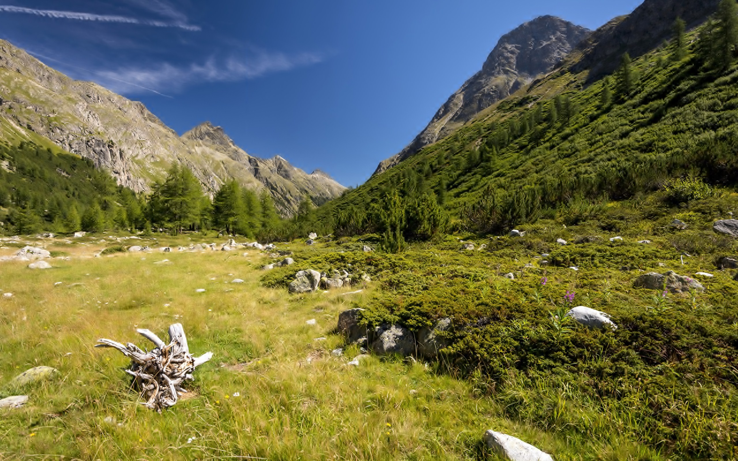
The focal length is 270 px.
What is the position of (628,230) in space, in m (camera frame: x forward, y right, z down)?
(12.84, 12.32, 0.01)

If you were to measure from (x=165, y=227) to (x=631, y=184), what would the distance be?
59.4 meters

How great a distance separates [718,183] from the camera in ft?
50.3

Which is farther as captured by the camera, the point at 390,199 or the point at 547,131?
the point at 547,131

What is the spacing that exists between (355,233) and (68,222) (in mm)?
79084

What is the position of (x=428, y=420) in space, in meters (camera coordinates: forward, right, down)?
(3.21, 0.71, 2.26)

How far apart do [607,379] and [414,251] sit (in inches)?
499

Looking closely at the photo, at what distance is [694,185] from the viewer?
14.5m

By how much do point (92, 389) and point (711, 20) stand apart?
109035mm

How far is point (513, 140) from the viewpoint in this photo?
6253 cm

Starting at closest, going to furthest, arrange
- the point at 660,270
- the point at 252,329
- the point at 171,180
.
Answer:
the point at 252,329
the point at 660,270
the point at 171,180

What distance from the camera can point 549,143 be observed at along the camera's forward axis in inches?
1845

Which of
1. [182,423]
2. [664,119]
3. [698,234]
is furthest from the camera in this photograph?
[664,119]

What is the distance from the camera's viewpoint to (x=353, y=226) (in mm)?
31172

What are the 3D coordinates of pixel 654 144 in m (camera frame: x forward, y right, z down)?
(25.52, 27.03, -8.16)

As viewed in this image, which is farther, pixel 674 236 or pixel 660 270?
pixel 674 236

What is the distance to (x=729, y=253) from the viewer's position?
315 inches

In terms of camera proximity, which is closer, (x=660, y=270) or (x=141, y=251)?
(x=660, y=270)

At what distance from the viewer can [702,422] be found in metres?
2.52

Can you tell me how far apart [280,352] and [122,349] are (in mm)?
2278

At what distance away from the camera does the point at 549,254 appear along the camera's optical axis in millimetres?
10656

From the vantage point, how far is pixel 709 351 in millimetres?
3217

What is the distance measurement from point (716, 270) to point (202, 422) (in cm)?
1199
